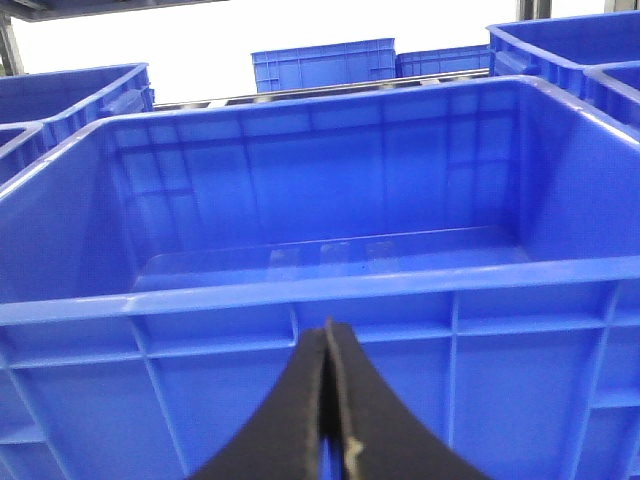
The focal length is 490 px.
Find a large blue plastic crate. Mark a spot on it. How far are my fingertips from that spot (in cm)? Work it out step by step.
Where the fingertips would meet: pixel (326, 362), depth ≈ 11.7 cm
Large blue plastic crate: pixel (367, 60), depth ≈ 138.8 cm
Ahead = object depth − fingertip depth = 138.8 − 11.7 = 127.1 cm
Right of the fingertips ≈ 12.3 cm
Down from the fingertips ≈ -50.9 cm
Straight-line distance = √(ahead² + right² + down²) = √(127.1² + 12.3² + (-50.9)²) = 137.5 cm
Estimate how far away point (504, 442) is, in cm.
24.3
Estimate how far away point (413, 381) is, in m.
0.224
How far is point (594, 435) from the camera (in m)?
0.242
